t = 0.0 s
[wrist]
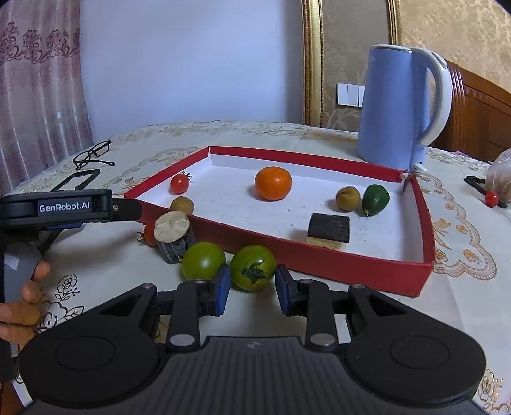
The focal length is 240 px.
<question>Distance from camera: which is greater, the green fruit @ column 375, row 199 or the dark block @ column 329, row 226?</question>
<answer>The green fruit</answer>
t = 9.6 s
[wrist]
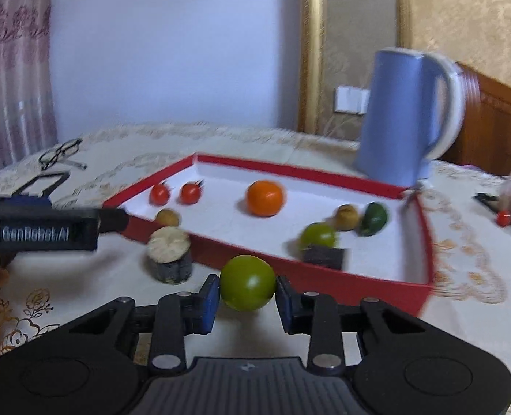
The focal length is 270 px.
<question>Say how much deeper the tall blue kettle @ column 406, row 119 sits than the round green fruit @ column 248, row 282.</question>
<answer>241 mm</answer>
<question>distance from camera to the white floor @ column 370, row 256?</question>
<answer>244 mm</answer>
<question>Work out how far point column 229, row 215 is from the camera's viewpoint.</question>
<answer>305 mm</answer>
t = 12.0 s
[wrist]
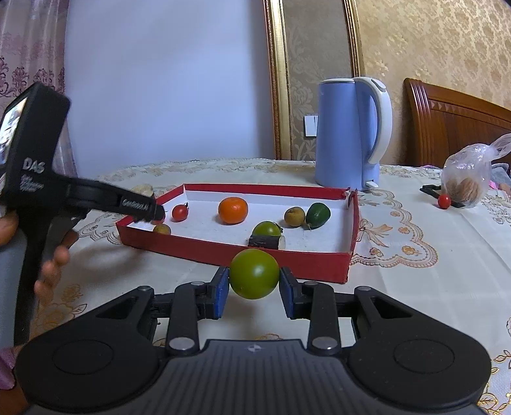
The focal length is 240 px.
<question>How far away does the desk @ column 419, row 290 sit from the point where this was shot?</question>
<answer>191 mm</answer>
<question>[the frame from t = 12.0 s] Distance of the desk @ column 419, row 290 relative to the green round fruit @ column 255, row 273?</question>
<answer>179 mm</answer>
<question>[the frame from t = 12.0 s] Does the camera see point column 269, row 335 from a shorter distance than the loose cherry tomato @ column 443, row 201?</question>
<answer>Yes</answer>
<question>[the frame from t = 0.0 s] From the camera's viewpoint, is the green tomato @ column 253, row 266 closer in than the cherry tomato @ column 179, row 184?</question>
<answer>Yes</answer>
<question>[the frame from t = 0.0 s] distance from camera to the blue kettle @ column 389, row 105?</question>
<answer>330 mm</answer>
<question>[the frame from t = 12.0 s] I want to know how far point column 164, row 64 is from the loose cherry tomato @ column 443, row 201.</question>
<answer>1237 mm</answer>
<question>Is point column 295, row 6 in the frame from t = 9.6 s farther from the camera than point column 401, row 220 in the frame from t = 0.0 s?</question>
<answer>Yes</answer>
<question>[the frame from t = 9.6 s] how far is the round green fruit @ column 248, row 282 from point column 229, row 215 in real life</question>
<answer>178 mm</answer>
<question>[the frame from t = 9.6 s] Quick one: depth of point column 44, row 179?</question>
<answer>410 mm</answer>
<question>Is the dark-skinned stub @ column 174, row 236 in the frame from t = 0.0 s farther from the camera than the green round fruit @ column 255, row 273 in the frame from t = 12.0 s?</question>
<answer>Yes</answer>
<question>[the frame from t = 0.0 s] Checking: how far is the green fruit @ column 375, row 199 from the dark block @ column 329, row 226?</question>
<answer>95 mm</answer>
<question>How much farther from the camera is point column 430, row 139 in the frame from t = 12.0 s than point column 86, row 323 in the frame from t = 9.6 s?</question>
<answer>795 mm</answer>
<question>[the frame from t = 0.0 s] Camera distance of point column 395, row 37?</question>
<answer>623 mm</answer>
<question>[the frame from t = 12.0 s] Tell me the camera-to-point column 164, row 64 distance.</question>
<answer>992 mm</answer>
